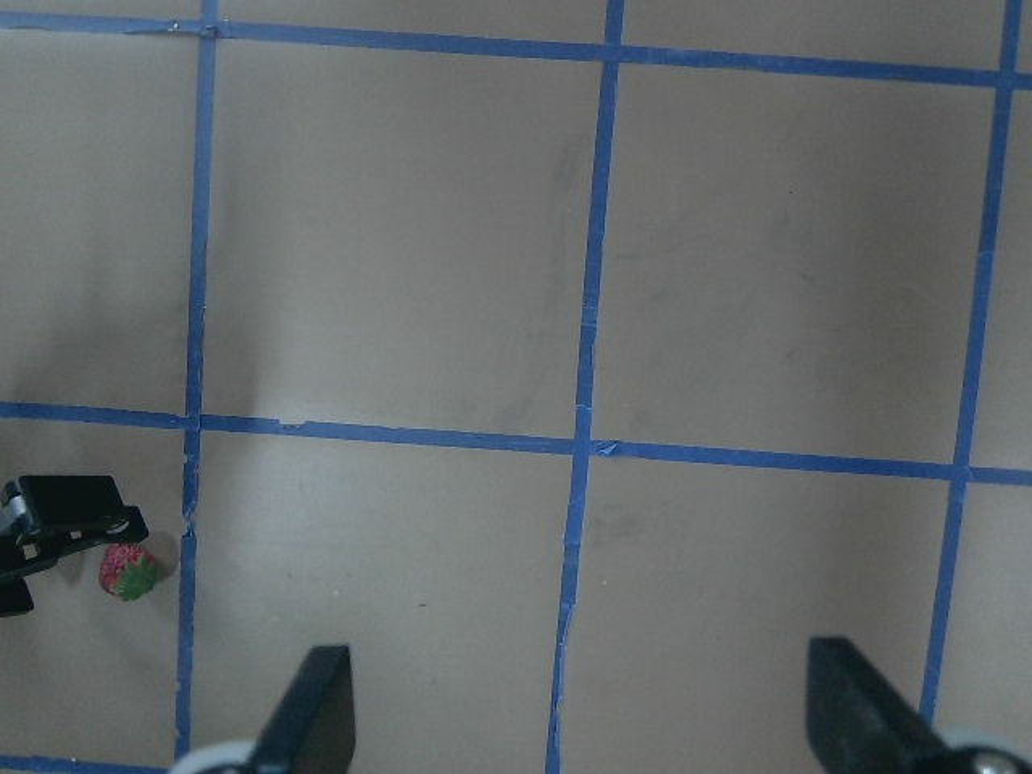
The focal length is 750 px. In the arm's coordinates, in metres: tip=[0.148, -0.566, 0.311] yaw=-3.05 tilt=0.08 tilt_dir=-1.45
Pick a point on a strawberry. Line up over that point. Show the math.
Strawberry: pixel (126, 568)
Spot straight below the gripper: (545, 469)
Error right in the image ~ -0.254 m
Error up in the image ~ -0.053 m
Image right, in the arm's axes = (cos(yaw), sin(yaw)) = (cos(-3.05), sin(-3.05)) = (-0.996, -0.091)
Image up, in the arm's axes = (-sin(yaw), cos(yaw)) = (0.091, -0.996)
Move = error right * image right + error up * image up = -0.254 * (-0.996, -0.091) + (-0.053) * (0.091, -0.996) = (0.248, 0.076) m
Target = tip + move = (0.148, -0.566) + (0.248, 0.076) = (0.396, -0.490) m
Length of the move = sqrt(0.248**2 + 0.076**2) = 0.259 m
Lined up before the move (within 0.02 m)? 0.259 >= 0.02, so no
